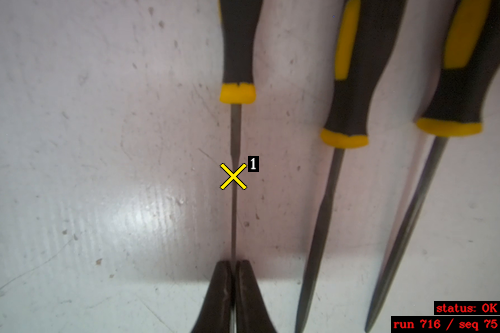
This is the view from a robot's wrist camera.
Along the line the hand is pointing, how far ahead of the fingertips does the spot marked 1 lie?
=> 0.5 inches.
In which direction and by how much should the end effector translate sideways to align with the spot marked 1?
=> Left by 0.1 inches.
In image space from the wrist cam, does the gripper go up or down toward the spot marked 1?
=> Up.
